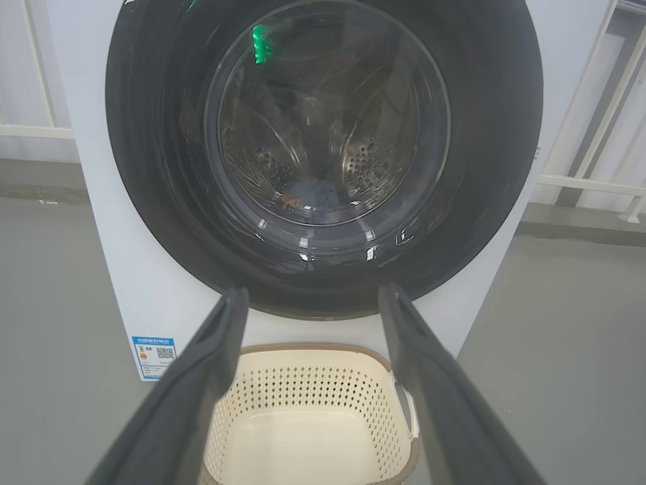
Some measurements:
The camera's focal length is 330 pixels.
From the surface at (233,437) to the surface at (570,379) it is 27.7 inches.
Of the surface at (233,437) and the surface at (354,243), the one nearer the lens is the surface at (354,243).
The distance from the camera to the surface at (570,379) comes out to 27.7 inches.
Measured point to point, the surface at (354,243) and the surface at (296,351) are 8.8 inches apart.
